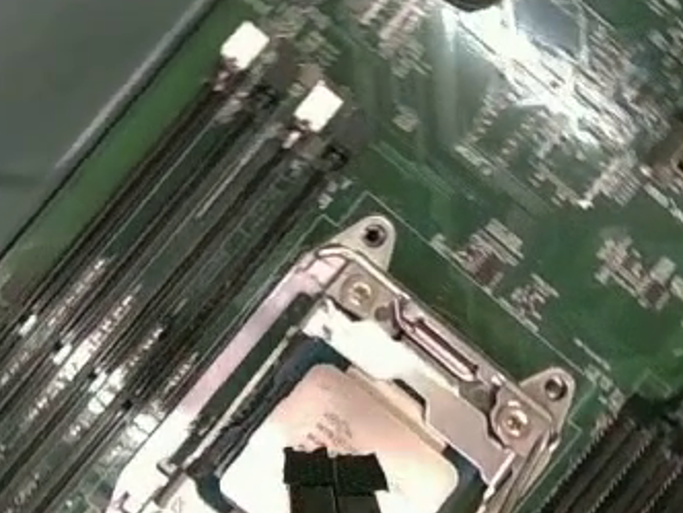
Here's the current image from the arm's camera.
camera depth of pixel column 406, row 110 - 193 millimeters
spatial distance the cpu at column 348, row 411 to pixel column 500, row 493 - 43 millimeters
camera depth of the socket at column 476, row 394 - 196 millimeters
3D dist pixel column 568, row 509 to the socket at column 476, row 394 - 36 millimeters
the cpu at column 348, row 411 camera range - 188 millimeters
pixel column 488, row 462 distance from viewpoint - 194 millimeters
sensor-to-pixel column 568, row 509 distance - 202 millimeters
